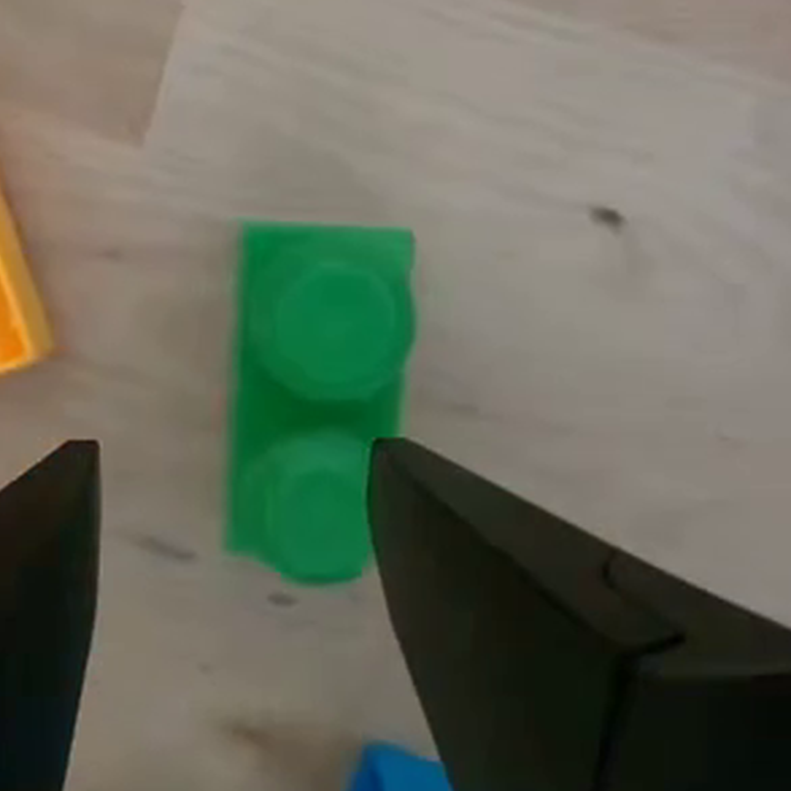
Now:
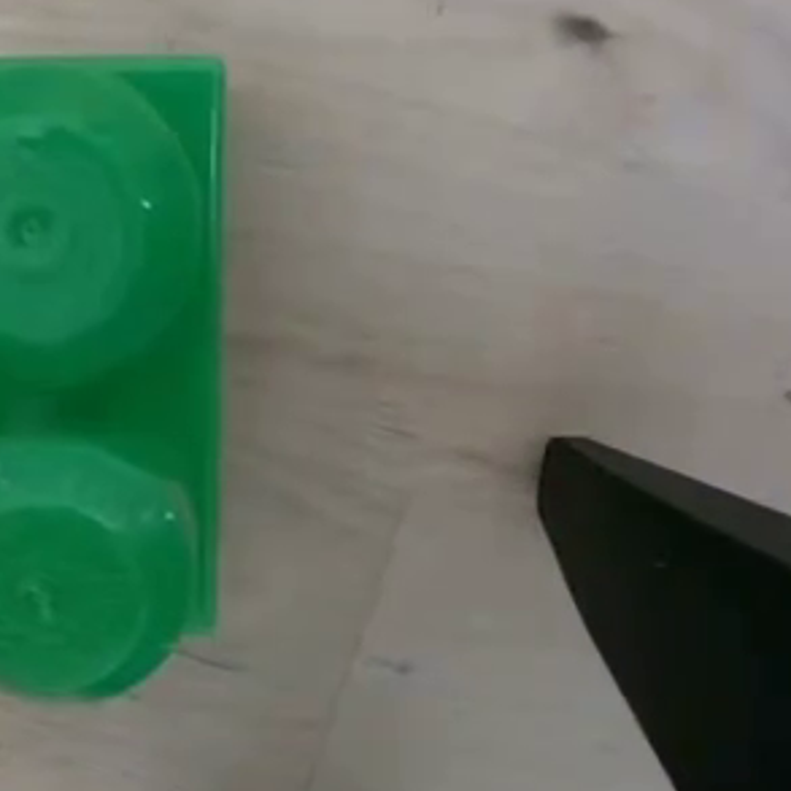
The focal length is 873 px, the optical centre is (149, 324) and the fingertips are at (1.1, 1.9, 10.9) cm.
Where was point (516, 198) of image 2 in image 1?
[568, 313]
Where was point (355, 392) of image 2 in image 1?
[466, 424]
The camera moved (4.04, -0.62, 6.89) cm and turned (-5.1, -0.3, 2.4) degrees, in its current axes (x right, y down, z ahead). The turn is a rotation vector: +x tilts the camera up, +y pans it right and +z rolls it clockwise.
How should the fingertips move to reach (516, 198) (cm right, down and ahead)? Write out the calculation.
Match in image 1: (568, 313)
Lens distortion: small
Corrected for the turn = (568, 313) rotated by (5.1, 0.3, -2.4) degrees = (574, 217)
Shift in x = 574 - 516 = 58 px
Pixels from centre = 574 - 149 = 425 px
Depth = (focal length * move right - pixels from centre * move ahead) / shift = (873 * 4.04 - 425 * 6.89) / 58 = (3526.92 - 2928.25) / 58 = 598.67 / 58 = 10.3 cm
Right of the camera = (x - centre x) * depth / focal length = (516 - 149) * 10.3 / 873 = 4.3 cm
Down from the camera = (y - centre y) * depth / focal length = (198 - 324) * 10.3 / 873 = -1.5 cm
Offset = (right, down, depth) - fingertips = (4.3, -1.5, 10.3) - (1.1, 1.9, 10.9) = (3.2, -3.4, -0.6) cm
Would the fingertips close on that exact spot? no
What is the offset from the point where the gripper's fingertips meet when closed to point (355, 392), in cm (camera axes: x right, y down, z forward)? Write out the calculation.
Match in image 1: (466, 424)
Lens distortion: small
Corrected for the turn = (466, 424) rotated by (5.1, 0.3, -2.4) degrees = (472, 333)
Shift in x = 472 - 355 = 117 px
Pixels from centre = 472 - 149 = 323 px
Depth = (focal length * move right - pixels from centre * move ahead) / shift = (873 * 4.04 - 323 * 6.89) / 117 = (3526.92 - 2225.47) / 117 = 1301.45 / 117 = 11.1 cm
Right of the camera = (x - centre x) * depth / focal length = (355 - 149) * 11.1 / 873 = 2.6 cm
Down from the camera = (y - centre y) * depth / focal length = (392 - 324) * 11.1 / 873 = 0.9 cm
Offset = (right, down, depth) - fingertips = (2.6, 0.9, 11.1) - (1.1, 1.9, 10.9) = (1.5, -1.0, 0.2) cm
Would the fingertips close on that exact spot? maybe
